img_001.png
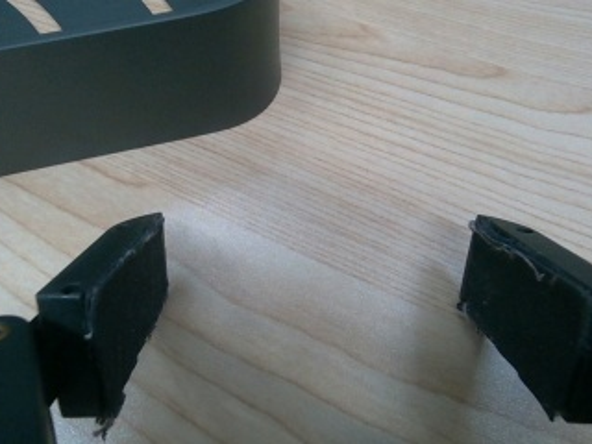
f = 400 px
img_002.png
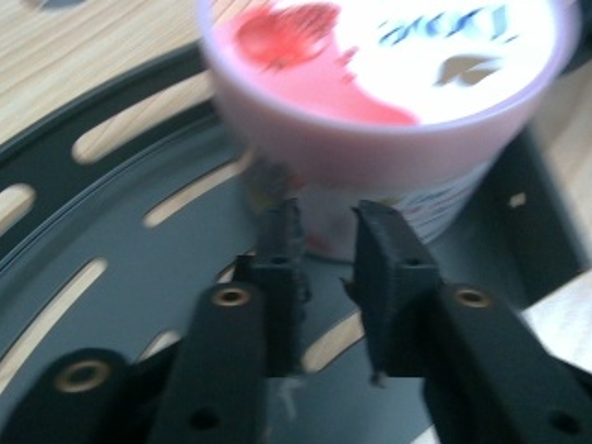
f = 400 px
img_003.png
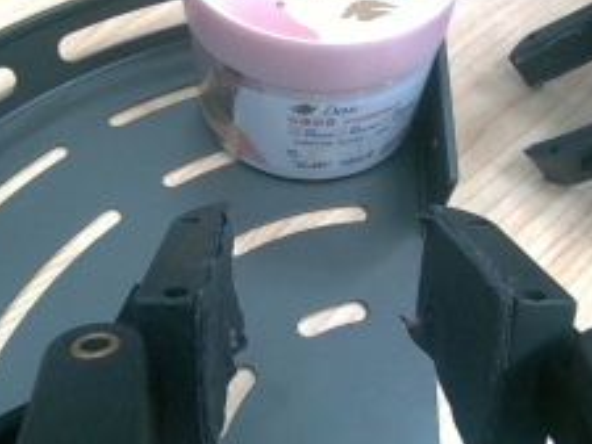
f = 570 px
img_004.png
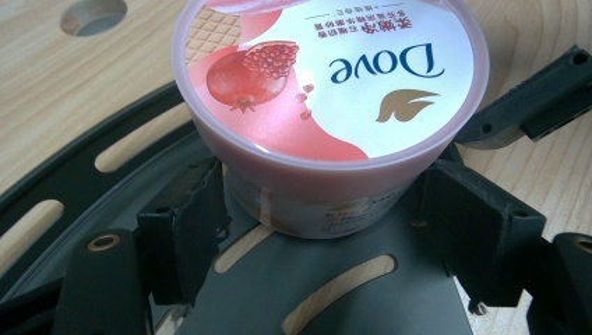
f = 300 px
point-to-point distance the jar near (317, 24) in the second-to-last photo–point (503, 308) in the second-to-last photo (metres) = 0.12
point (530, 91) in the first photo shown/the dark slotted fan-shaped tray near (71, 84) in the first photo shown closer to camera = dark slotted fan-shaped tray near (71, 84) in the first photo shown
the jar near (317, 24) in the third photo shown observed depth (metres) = 0.18
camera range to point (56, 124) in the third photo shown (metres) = 0.24
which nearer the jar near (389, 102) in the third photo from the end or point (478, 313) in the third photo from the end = point (478, 313) in the third photo from the end
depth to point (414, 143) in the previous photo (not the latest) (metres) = 0.24
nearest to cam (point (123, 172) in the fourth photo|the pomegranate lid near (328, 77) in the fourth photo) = pomegranate lid near (328, 77) in the fourth photo
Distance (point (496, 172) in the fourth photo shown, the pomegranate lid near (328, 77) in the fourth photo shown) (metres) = 0.13
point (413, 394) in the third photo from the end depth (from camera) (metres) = 0.12
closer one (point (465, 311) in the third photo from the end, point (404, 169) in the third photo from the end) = point (465, 311) in the third photo from the end
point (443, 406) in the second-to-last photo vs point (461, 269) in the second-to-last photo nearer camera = point (461, 269) in the second-to-last photo
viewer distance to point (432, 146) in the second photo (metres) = 0.09
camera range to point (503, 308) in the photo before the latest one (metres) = 0.08
